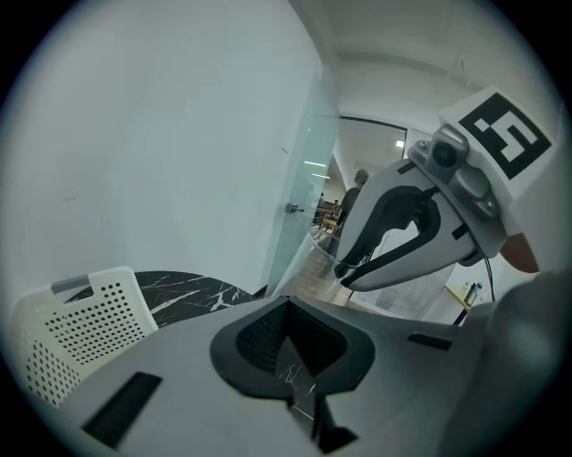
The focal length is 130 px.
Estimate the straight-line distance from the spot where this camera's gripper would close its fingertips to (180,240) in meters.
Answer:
0.609

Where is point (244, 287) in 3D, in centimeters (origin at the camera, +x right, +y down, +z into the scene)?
(-33.1, 46.5, 98.5)

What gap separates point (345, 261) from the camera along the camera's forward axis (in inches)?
3.95

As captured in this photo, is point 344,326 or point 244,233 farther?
point 244,233

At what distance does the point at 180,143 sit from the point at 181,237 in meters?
0.383

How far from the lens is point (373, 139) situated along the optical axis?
63.05 inches

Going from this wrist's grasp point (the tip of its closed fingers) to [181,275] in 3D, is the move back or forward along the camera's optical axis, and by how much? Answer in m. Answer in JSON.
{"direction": "forward", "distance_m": 0.333}

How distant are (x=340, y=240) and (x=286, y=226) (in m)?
1.002

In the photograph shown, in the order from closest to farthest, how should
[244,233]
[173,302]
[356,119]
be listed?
[173,302], [244,233], [356,119]

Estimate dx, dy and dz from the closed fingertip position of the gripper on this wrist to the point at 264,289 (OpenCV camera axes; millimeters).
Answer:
(-229, 549, 1145)

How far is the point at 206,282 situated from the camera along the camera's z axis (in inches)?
18.07

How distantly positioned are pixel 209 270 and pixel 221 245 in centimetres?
15.1

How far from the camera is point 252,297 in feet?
1.534

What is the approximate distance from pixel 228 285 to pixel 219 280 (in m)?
0.043

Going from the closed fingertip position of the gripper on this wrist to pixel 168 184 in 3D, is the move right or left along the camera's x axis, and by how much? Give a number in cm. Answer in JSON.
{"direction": "left", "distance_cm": 44.4}

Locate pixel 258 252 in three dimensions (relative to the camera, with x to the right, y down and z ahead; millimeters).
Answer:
(-214, 179, 1017)

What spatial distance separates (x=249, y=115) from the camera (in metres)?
0.555

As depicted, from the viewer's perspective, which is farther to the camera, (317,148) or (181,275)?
(317,148)

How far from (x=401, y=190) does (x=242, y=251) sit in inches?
34.77

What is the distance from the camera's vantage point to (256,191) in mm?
808

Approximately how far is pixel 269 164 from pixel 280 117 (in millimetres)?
329

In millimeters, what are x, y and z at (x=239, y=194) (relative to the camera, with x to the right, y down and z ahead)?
(-260, -192, 704)

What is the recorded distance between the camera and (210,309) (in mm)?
358

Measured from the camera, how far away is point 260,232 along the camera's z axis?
3.170 feet

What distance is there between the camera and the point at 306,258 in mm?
116

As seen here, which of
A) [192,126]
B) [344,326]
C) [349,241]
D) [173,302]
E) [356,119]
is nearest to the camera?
[344,326]

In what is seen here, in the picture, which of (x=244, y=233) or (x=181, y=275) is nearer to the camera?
(x=181, y=275)
